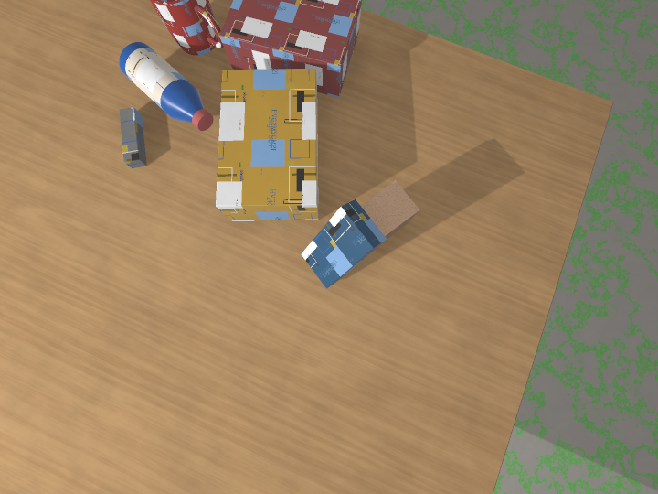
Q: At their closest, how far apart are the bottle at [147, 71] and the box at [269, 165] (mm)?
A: about 29 mm
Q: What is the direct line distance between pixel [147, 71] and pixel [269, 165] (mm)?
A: about 249 mm
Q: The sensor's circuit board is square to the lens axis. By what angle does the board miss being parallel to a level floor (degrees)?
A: about 10°
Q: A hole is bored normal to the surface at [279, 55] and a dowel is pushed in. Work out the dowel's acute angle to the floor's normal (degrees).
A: about 89°
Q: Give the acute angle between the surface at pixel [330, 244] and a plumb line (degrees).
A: about 34°
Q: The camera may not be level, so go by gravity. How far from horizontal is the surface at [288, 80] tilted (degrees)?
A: about 0°
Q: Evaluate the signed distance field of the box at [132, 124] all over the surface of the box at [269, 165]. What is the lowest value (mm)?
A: about 141 mm
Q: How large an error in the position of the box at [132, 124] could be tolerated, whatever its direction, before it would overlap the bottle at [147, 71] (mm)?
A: about 28 mm
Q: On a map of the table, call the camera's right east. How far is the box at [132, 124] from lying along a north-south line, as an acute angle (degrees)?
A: about 12°
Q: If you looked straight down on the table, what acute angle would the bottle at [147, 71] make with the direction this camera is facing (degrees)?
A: about 48°
